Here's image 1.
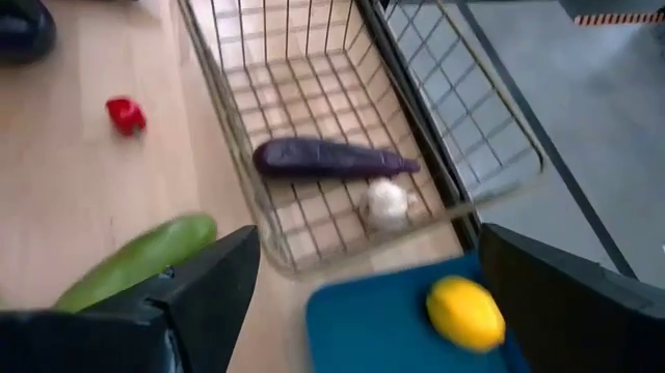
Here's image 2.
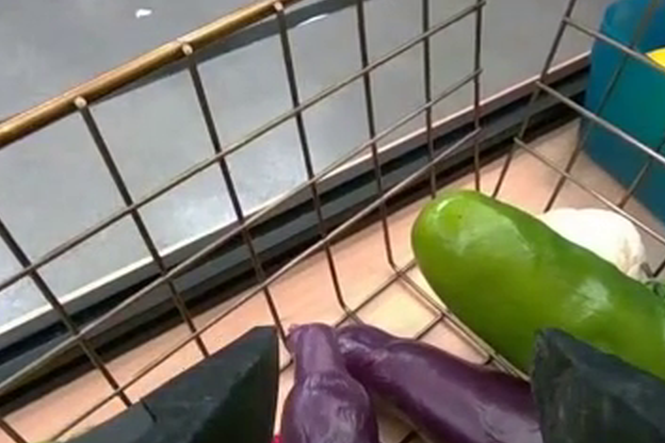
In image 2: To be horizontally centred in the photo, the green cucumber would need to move left.
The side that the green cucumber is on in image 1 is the left.
